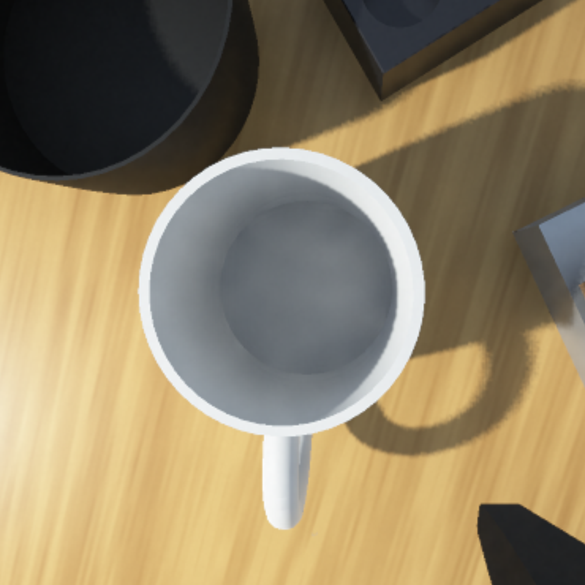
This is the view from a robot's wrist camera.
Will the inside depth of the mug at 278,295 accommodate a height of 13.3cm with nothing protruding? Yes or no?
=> No
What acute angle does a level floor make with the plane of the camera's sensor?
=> Roughly 6°
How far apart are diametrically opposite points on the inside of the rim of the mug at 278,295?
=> Roughly 6.6cm
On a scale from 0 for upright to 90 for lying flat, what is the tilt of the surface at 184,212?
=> Roughly 1°
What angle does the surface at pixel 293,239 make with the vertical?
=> Roughly 90°
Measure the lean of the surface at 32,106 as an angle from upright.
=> Roughly 90°
